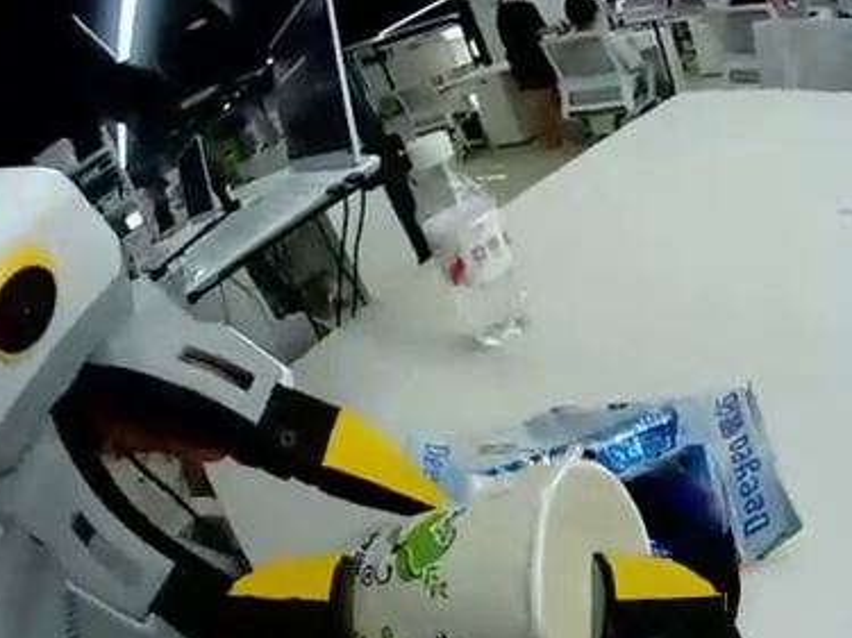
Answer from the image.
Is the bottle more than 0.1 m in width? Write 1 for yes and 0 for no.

0

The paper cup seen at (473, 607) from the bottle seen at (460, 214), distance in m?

0.286

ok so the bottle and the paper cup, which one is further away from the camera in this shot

bottle

